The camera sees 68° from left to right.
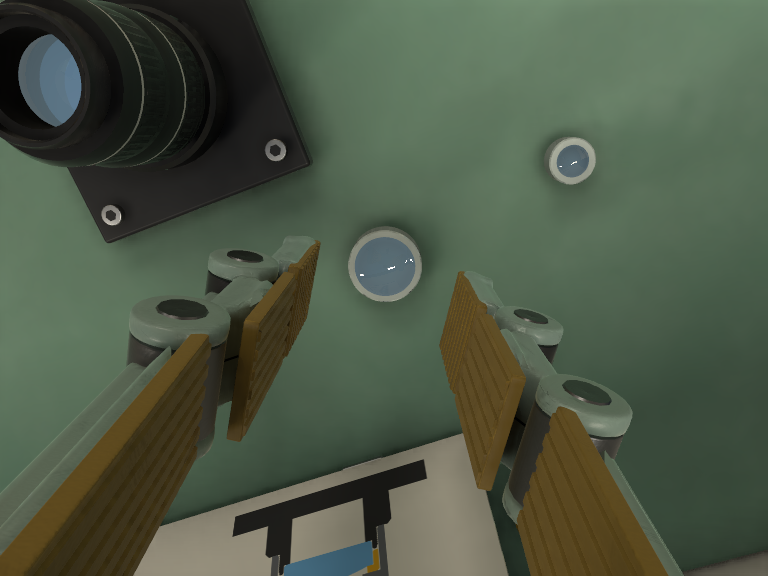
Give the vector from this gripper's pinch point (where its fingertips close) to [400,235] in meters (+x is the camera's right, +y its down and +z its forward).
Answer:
(0.009, -0.035, 0.073)

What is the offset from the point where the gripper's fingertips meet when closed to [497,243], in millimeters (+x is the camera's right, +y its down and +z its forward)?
(58, -32, 84)

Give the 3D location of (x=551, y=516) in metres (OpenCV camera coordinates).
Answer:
(0.033, 0.045, 0.113)

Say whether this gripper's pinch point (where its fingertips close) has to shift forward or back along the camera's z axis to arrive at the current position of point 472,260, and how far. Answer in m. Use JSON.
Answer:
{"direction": "forward", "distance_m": 0.087}

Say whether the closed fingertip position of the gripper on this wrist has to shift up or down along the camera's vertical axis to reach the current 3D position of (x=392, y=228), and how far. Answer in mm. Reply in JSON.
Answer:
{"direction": "up", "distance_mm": 39}

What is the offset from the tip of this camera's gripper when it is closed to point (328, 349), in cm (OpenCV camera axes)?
(-2.8, 2.3, 10.3)

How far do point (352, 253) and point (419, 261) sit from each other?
3.3cm

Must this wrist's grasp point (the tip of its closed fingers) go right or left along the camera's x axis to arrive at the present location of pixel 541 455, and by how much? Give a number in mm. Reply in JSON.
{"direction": "right", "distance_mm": 36}

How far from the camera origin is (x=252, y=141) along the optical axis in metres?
0.263

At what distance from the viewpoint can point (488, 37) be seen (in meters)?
0.258

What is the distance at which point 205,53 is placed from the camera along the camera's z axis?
0.239 m

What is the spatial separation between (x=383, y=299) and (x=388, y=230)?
0.035 metres

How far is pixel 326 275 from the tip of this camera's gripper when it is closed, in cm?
9.7

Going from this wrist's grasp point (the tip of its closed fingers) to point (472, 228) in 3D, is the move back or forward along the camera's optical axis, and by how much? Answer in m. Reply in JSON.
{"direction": "forward", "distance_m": 0.082}

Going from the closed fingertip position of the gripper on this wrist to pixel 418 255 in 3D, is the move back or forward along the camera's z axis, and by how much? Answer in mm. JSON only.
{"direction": "forward", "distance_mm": 75}

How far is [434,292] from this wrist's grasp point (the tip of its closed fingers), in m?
0.097

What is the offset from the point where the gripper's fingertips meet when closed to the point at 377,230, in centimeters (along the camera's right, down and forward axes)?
(-0.2, -3.7, 7.4)

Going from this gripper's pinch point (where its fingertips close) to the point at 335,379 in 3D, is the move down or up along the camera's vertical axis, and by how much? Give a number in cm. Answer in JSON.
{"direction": "down", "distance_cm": 4.0}

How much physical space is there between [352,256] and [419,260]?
33mm

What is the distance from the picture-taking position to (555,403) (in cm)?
12.3
